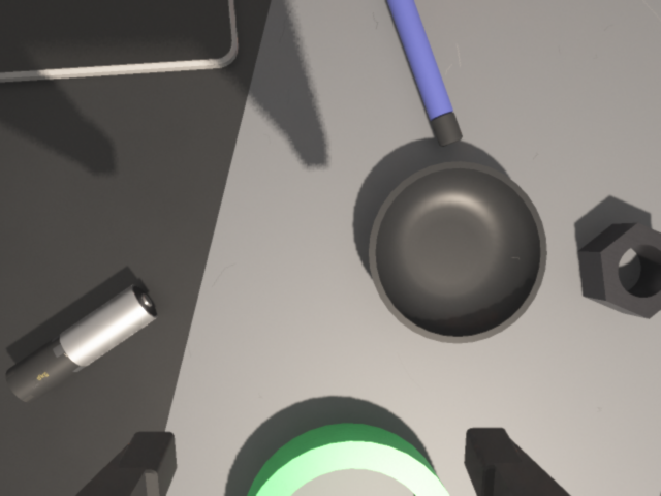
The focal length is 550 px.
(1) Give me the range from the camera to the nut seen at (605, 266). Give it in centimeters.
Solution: 25.1 centimeters
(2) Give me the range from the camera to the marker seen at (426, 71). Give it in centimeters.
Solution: 25.3 centimeters
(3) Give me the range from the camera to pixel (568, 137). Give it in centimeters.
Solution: 27.0 centimeters
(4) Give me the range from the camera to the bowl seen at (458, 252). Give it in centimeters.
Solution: 26.3 centimeters
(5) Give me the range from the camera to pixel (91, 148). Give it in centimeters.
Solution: 25.3 centimeters
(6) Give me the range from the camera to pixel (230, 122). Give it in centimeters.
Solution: 25.8 centimeters
